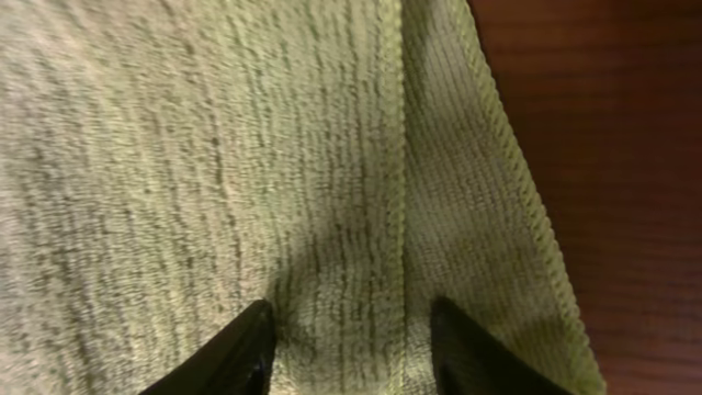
range to the spot at pixel <63, 313> = 9.5 cm
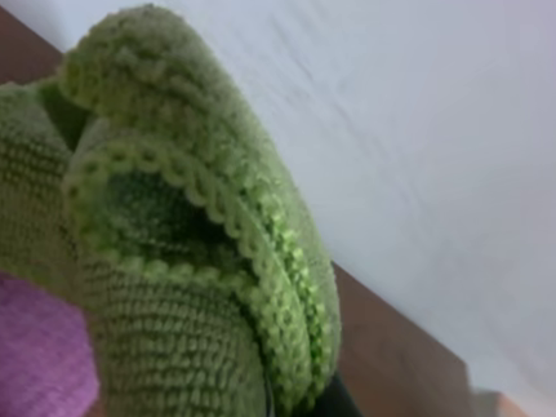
range to the spot at pixel <396, 408> = 70.7 cm
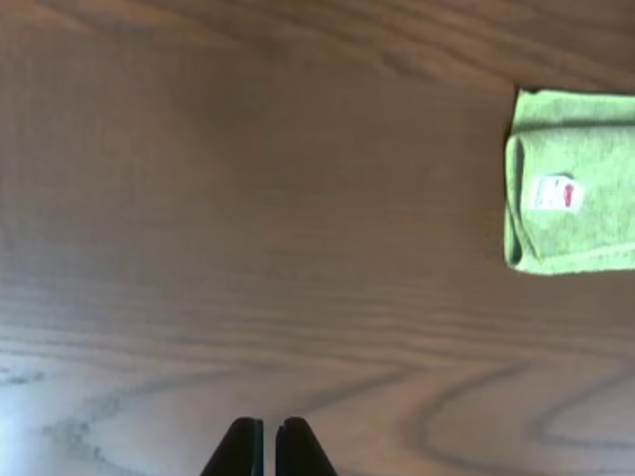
range to the spot at pixel <351, 56> = 33.8 cm
